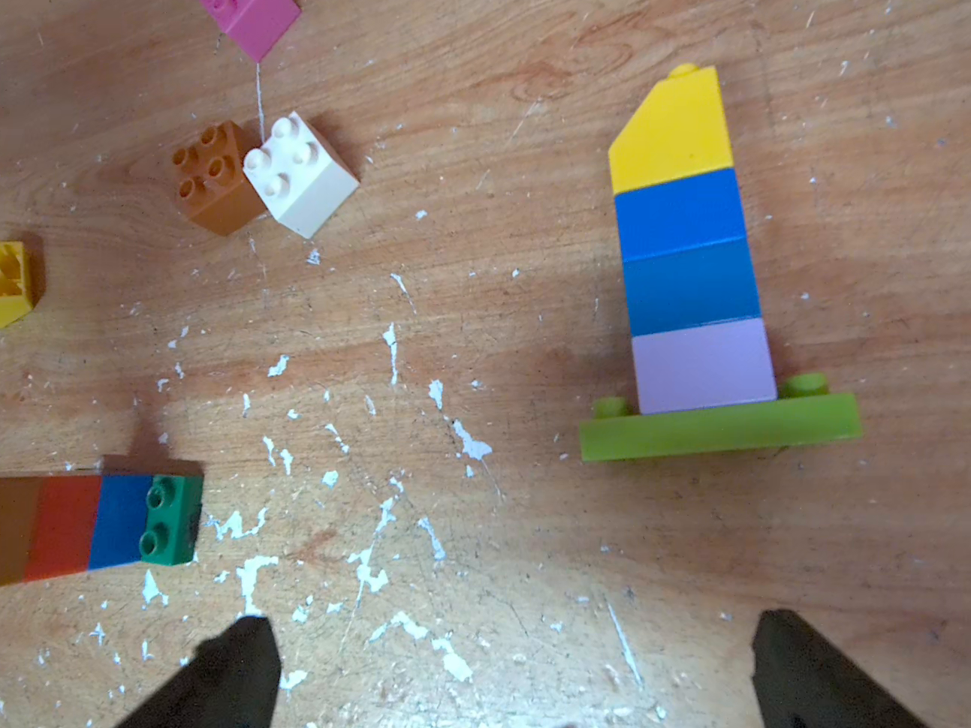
How far to go forward till I'm level with the white brick seen at column 300, row 174, in m?
=> 0.141 m
Gripper aimed at the white brick seen at column 300, row 174, within 0.048 m?
=> no
Estimate the vertical offset, in the gripper's frame, from the end-effector axis to the pink brick seen at column 249, row 2. (in m)
=> up by 0.117 m
For the lime plate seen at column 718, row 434, what's the left/right correction for the gripper, in m?
=> right by 0.049 m
With respect to the gripper, is the pink brick seen at column 249, row 2 located on the left or on the right?
=> left
What move in the gripper's own frame would carry the fingertips to the loose brown brick seen at column 210, row 178, in m?
=> left by 0.126 m, then up by 0.054 m, then forward by 0.151 m
